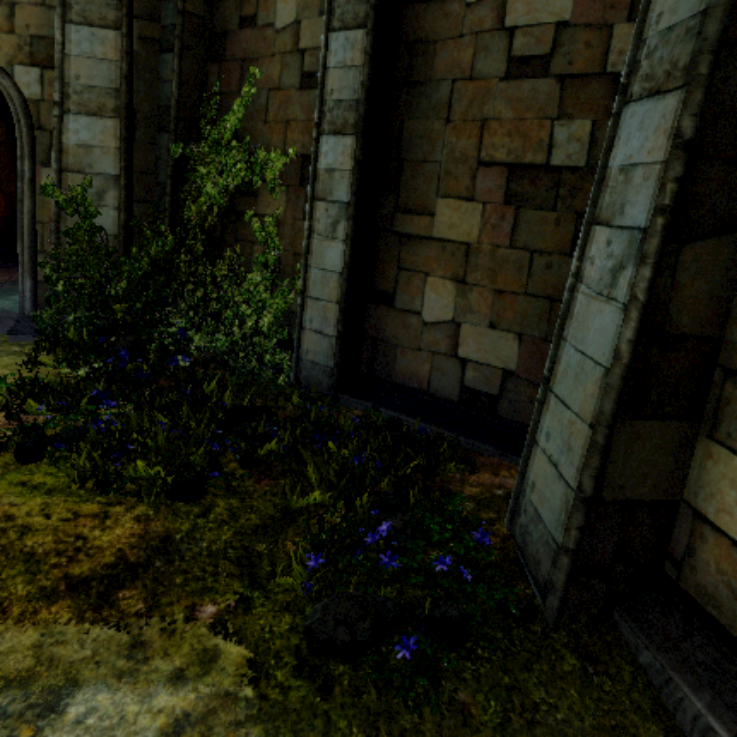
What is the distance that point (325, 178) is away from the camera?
20.6ft

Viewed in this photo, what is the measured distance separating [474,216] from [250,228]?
12.2 ft

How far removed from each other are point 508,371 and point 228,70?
6153mm

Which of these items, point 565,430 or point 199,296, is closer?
point 565,430

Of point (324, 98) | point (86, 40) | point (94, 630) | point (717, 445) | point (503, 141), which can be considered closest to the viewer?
point (717, 445)

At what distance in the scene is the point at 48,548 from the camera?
4.03 meters

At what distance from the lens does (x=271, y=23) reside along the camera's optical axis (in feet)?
23.9

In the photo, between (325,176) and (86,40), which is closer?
(325,176)

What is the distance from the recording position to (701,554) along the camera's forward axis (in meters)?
3.22

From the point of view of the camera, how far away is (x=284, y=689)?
118 inches

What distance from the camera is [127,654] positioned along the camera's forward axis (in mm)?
3220

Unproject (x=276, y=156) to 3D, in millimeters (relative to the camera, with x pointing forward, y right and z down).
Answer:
(7332, -1216, -2911)

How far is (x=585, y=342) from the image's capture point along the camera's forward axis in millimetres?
3376

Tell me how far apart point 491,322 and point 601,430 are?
2.75m

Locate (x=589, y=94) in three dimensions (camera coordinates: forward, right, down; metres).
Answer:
(4.67, 2.08, -2.59)

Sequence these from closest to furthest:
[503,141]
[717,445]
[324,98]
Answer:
[717,445], [503,141], [324,98]

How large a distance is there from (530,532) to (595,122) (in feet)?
12.0

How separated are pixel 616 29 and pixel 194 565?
5503 millimetres

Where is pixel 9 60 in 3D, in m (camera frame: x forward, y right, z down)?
(8.11, -5.10, -4.48)

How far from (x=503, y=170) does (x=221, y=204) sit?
4.44 m

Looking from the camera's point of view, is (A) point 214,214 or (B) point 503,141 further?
(A) point 214,214

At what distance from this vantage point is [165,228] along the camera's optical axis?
8442 millimetres

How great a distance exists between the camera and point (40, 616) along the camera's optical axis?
3.47m
